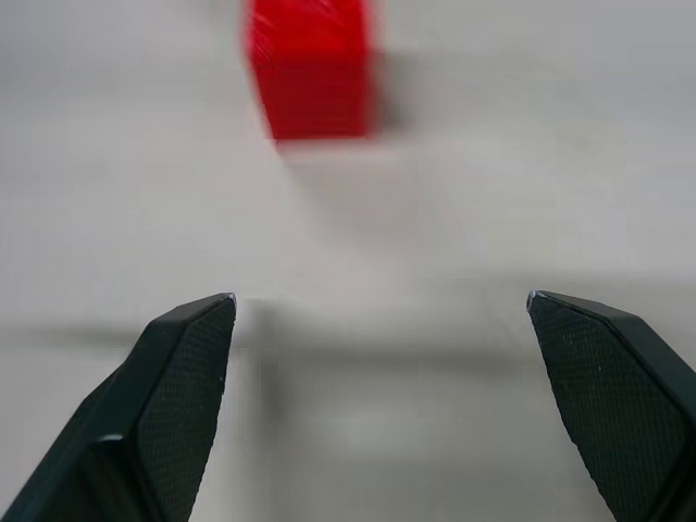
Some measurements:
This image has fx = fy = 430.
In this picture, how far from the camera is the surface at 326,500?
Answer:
0.096 metres.
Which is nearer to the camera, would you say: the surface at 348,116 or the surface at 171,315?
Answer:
The surface at 171,315.
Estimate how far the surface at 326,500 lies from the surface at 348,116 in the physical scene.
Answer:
0.098 metres.
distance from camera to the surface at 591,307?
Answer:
0.081 metres.
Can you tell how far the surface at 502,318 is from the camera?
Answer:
0.110 metres.
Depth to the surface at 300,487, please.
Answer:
0.097 metres.
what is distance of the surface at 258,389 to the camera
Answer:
0.107 metres.
